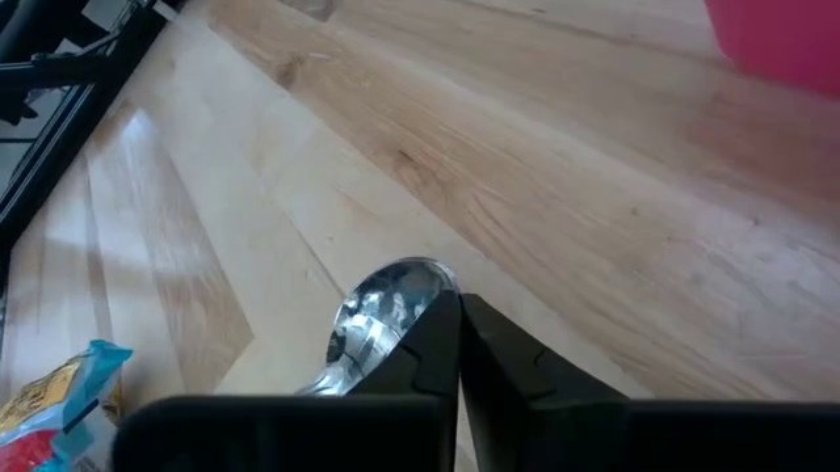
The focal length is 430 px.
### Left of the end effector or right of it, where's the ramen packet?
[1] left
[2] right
1

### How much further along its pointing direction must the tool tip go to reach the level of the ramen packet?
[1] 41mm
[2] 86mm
1

